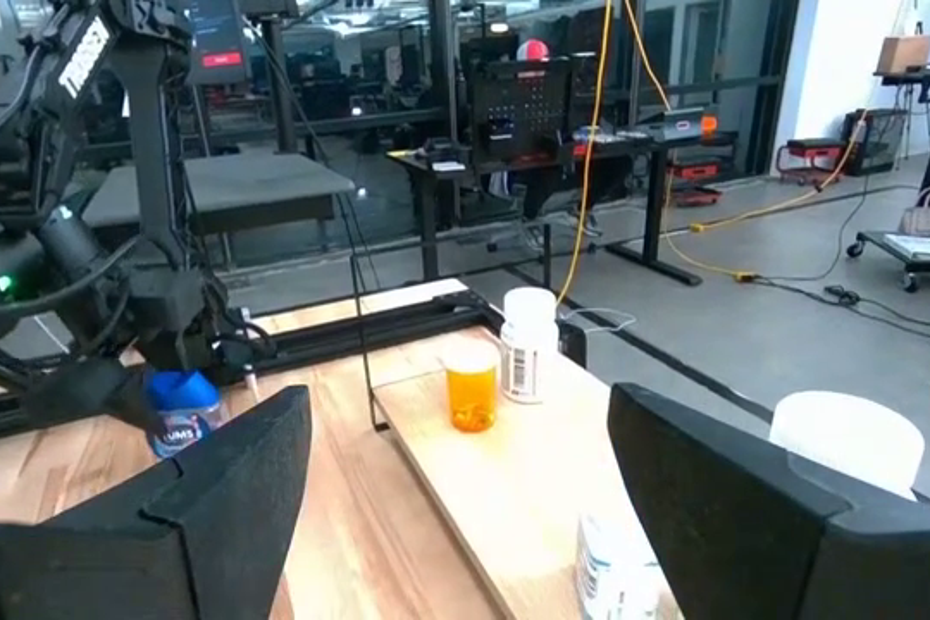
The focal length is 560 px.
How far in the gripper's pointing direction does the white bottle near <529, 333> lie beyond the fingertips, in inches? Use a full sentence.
In the gripper's forward direction, the gap from the tips to the white bottle near <529, 333> measures 13.5 in.
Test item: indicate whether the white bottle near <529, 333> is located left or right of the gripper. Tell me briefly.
The white bottle near <529, 333> lies to the gripper's right.
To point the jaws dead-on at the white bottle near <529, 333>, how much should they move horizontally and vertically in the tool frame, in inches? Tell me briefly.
Go 3.3 in to the right and 5.1 in down.
